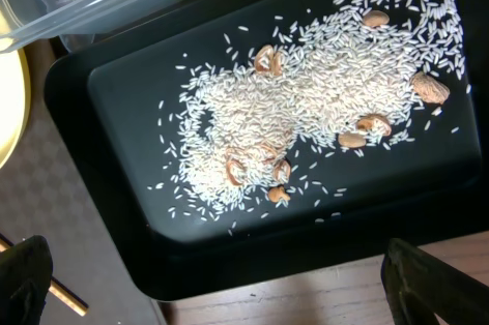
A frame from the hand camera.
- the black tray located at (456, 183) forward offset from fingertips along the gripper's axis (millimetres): 134
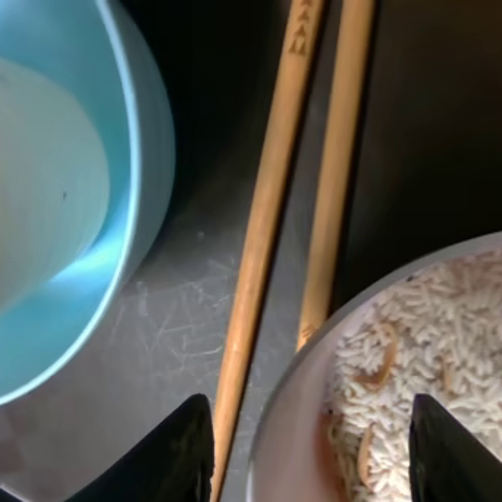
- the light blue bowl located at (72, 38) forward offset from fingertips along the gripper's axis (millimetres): 67
